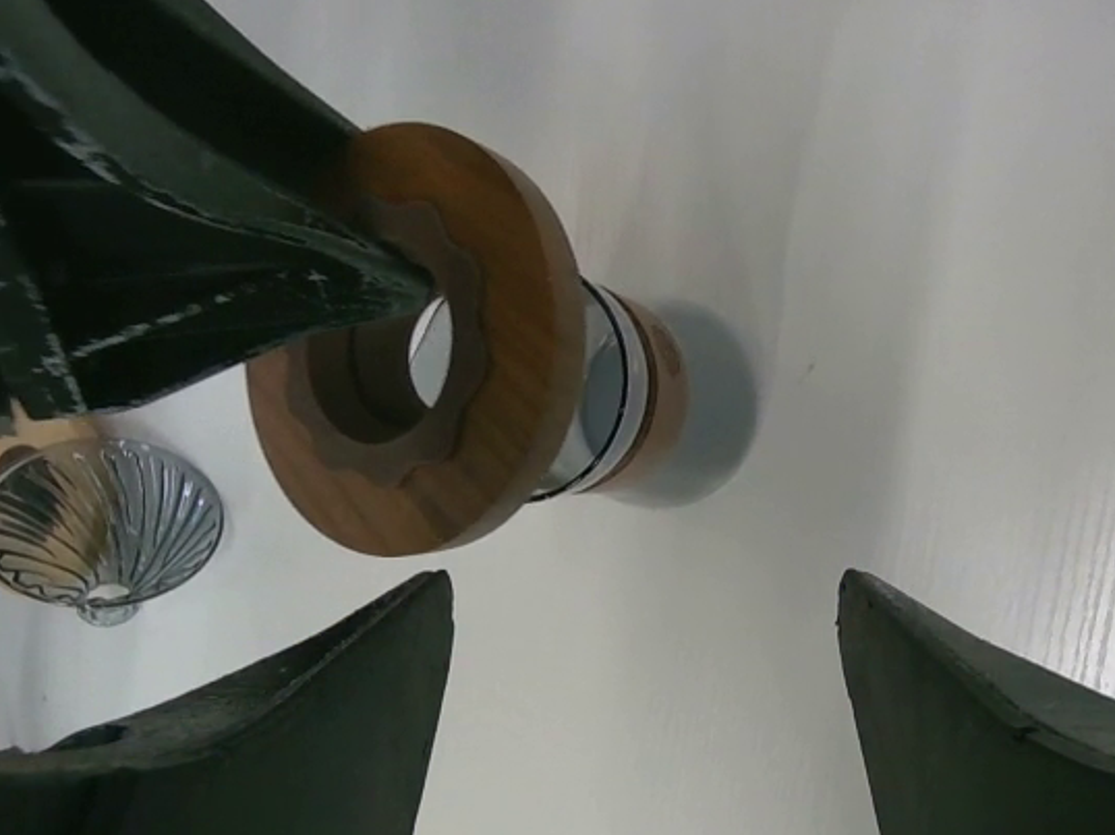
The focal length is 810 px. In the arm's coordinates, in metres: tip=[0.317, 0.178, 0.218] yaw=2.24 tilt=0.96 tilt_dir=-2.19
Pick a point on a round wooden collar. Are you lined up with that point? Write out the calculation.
Round wooden collar: pixel (394, 485)
Where the gripper would land if lowered straight down: (831, 542)
Gap right in the image ~ -0.066 m
Gap up in the image ~ 0.021 m
Image right, in the arm's axes = (cos(yaw), sin(yaw)) = (cos(2.24), sin(2.24)) = (-0.620, 0.784)
Image up, in the arm's axes = (-sin(yaw), cos(yaw)) = (-0.784, -0.620)
Move = gap right * image right + gap up * image up = -0.066 * (-0.620, 0.784) + 0.021 * (-0.784, -0.620) = (0.024, -0.065) m
Target = tip + move = (0.317, 0.178) + (0.024, -0.065) = (0.341, 0.113) m
Distance to move = sqrt(0.024**2 + (-0.065)**2) = 0.069 m
Lined up (within 0.02 m)? 0.069 >= 0.02, so no
